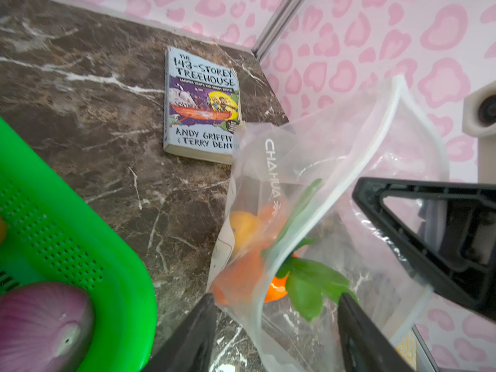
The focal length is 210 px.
Sideways move to line up with the purple onion at <34, 325>, please. Give it in centimetres. Digits only. Count right as positive.
-16
How far is the purple onion at <34, 325> from the tool's pointing line, up or down, in the wrist camera image? Give it in centimetres. Digits only. Positive means up.
-5
Along the approach vector, what's the offset from the TCP to the purple onion at <34, 325>? Give it in centimetres. Digits only.
2
